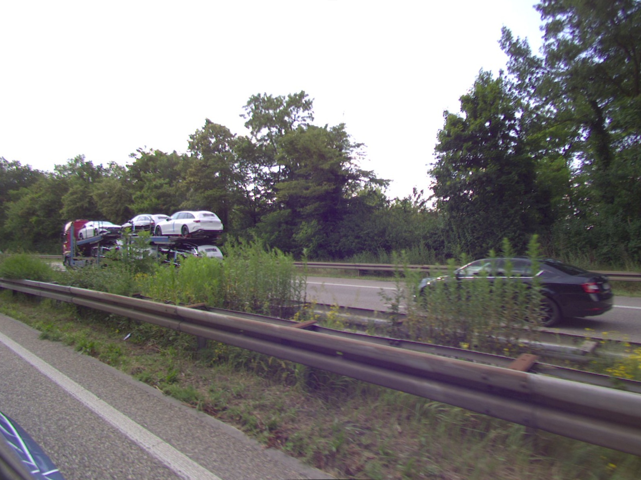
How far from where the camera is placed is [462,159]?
758 inches

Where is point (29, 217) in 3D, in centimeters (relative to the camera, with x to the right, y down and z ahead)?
(-4459, -333, 6304)

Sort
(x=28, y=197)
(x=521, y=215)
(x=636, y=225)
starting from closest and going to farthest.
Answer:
1. (x=636, y=225)
2. (x=521, y=215)
3. (x=28, y=197)

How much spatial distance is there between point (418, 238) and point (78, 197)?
46.7 m

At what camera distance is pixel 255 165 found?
107ft

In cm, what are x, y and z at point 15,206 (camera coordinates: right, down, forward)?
(-4969, -529, 6705)

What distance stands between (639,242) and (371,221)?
47.4ft

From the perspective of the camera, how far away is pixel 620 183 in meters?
16.2

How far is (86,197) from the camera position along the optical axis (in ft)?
172

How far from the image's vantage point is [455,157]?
767 inches

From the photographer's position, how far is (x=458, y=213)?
20574mm

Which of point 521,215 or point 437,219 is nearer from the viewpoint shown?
point 521,215

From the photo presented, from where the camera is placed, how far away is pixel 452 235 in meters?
20.6

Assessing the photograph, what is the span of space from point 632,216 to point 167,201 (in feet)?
114

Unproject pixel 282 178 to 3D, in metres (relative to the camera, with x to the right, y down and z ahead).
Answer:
(-3.13, -4.98, 33.22)

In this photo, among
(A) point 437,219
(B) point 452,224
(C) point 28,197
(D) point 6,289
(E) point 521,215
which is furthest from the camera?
(C) point 28,197

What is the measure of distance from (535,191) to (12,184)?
91019 millimetres

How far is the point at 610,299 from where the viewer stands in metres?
7.41

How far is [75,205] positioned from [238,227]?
40.8 meters

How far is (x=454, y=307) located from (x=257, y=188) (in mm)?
22924

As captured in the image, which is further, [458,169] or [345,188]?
[345,188]

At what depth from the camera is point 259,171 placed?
32.2 m
